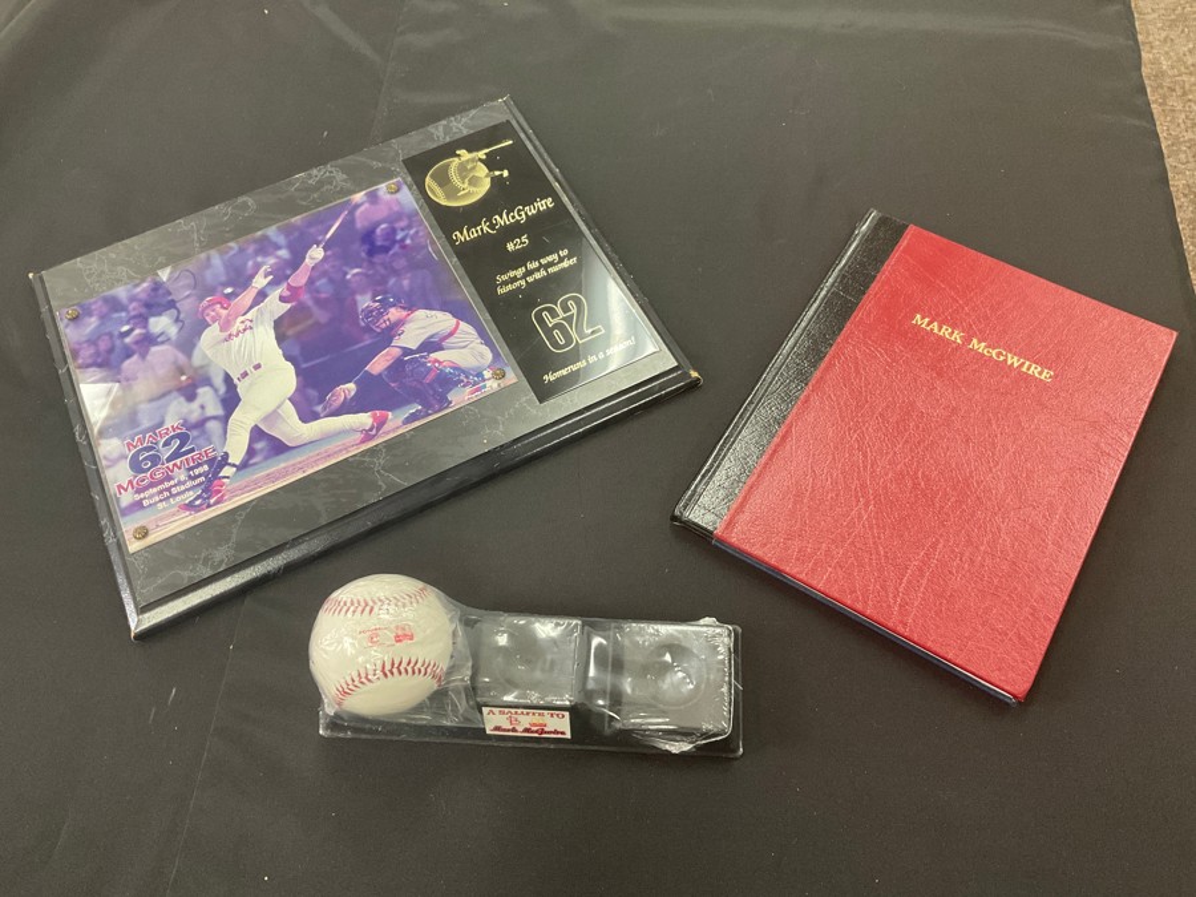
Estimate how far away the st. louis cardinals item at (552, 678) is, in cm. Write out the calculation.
Endpoints: (309, 656), (742, 678)
Actual size ≈ 22.9 cm
Apparent size = √((742 − 309)² + (678 − 656)²) = 434 px
Focal length ≈ 1000 px
Distance = focal length × actual size / apparent size = 1000 × 22.9 / 434 = 52.8 cm
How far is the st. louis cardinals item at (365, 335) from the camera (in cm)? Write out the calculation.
Endpoints: (82, 466), (601, 234)
Actual size ≈ 38.8 cm
Apparent size = √((601 − 82)² + (466 − 234)²) = 568 px
Distance = focal length × actual size / apparent size = 1000 × 38.8 / 568 = 68.3 cm
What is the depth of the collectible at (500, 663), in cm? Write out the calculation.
Endpoints: (310, 655), (742, 677)
Actual size ≈ 22.8 cm
Apparent size = √((742 − 310)² + (677 − 655)²) = 433 px
Distance = focal length × actual size / apparent size = 1000 × 22.8 / 433 = 52.7 cm
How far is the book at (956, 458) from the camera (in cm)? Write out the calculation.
Endpoints: (1019, 269), (845, 614)
Actual size ≈ 24.3 cm
Apparent size = √((1019 − 845)² + (614 − 269)²) = 386 px
Distance = focal length × actual size / apparent size = 1000 × 24.3 / 386 = 63.0 cm
